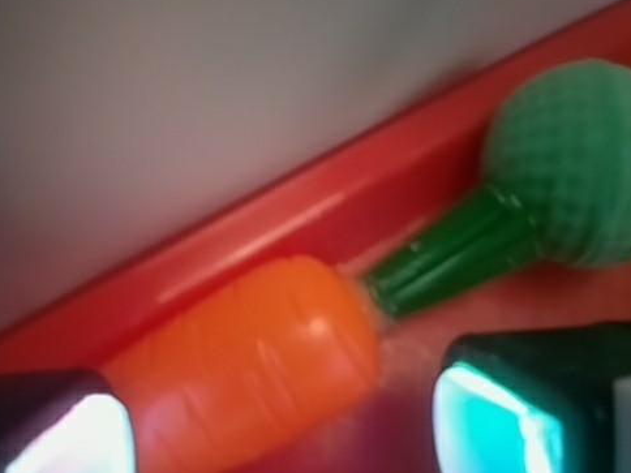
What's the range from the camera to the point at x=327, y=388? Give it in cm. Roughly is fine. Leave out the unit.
6
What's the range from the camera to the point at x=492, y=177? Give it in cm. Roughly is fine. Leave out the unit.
7
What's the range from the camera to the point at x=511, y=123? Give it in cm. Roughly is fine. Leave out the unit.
7
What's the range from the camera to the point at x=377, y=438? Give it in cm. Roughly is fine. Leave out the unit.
7
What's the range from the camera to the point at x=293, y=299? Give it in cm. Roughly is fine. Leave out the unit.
6
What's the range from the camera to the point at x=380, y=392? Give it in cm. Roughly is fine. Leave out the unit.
7
